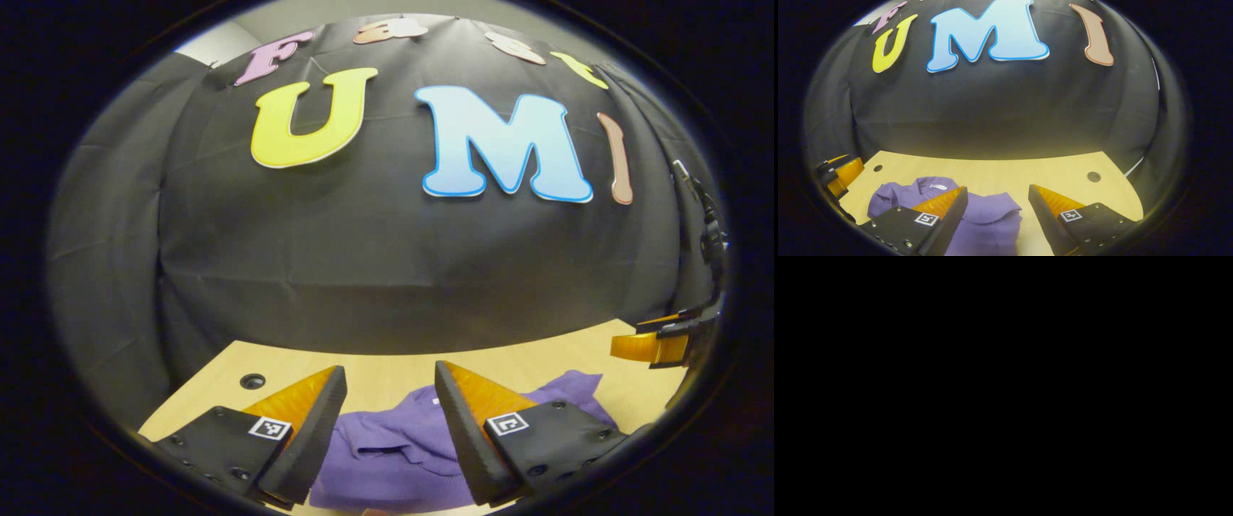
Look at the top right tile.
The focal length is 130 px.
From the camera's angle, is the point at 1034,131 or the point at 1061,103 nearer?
the point at 1061,103

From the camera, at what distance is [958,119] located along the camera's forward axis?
1.220 feet

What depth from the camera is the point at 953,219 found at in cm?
7.4

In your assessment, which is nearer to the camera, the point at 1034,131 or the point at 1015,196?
the point at 1015,196

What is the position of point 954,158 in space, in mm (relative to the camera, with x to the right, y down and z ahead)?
(-190, 127, 442)

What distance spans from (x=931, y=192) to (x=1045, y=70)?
19.60 inches

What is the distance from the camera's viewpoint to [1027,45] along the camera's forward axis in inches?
9.99

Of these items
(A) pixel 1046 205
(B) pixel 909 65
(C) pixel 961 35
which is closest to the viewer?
(A) pixel 1046 205

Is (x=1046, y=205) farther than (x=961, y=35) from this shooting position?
No

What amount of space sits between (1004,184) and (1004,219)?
0.434 feet

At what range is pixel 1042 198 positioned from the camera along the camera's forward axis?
0.106 meters

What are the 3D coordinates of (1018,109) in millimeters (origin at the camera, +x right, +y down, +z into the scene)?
(36, -57, 350)

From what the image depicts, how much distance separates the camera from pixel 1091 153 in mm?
425

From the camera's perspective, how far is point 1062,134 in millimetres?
391

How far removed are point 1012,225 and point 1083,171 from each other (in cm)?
29.2

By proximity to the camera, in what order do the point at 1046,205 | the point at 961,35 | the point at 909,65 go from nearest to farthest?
1. the point at 1046,205
2. the point at 961,35
3. the point at 909,65

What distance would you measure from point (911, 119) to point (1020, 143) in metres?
0.402

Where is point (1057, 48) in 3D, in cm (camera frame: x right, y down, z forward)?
(14.5, -24.2, 26.5)

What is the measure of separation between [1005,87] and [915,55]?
1.136 feet

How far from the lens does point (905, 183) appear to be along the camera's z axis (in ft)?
0.987

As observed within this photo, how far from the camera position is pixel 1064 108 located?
0.348 metres

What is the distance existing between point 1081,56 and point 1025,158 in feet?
1.384

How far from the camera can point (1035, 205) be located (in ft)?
0.364
